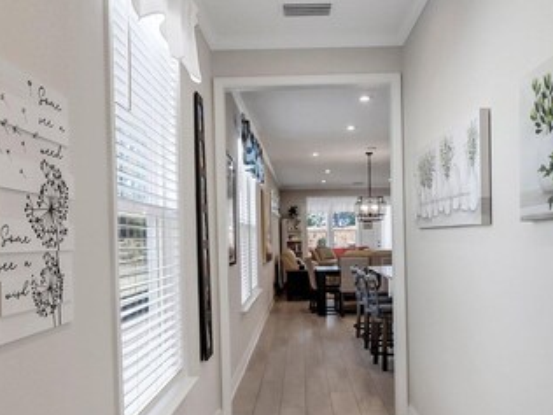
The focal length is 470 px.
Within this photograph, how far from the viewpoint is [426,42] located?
2747 millimetres

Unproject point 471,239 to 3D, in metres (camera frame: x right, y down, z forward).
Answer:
(0.86, 0.14, 2.00)

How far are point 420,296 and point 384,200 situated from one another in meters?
7.60

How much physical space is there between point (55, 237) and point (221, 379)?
2.34 m

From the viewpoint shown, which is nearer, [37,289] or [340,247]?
[37,289]

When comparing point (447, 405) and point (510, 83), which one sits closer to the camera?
point (510, 83)

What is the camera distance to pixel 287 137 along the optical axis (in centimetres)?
658

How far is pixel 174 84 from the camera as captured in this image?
96.4 inches

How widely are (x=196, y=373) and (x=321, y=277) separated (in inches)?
211

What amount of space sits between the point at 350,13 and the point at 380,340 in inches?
121

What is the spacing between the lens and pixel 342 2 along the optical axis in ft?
9.41

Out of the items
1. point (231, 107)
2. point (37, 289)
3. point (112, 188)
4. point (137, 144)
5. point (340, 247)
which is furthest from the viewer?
point (340, 247)

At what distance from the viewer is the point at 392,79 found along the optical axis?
330 cm

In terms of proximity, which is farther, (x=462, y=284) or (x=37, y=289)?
(x=462, y=284)

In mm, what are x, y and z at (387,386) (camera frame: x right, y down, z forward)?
(956, 1531, 3822)

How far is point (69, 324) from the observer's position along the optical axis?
4.01ft

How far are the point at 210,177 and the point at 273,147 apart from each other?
13.4ft

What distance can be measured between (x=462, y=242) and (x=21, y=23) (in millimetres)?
1840

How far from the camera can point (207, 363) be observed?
288 centimetres

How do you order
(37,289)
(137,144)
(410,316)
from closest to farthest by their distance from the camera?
(37,289), (137,144), (410,316)

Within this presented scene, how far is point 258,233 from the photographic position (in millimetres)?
6629

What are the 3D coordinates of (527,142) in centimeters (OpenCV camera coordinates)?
(79, -20, 144)

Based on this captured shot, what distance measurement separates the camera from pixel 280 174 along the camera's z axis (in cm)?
1002
